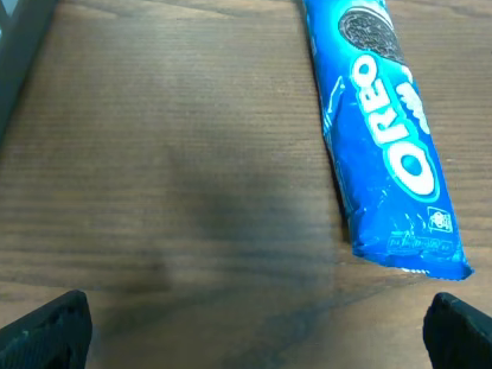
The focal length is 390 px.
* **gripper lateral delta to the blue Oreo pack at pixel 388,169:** right: 6.3 cm
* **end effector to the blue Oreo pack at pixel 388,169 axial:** 9.4 cm
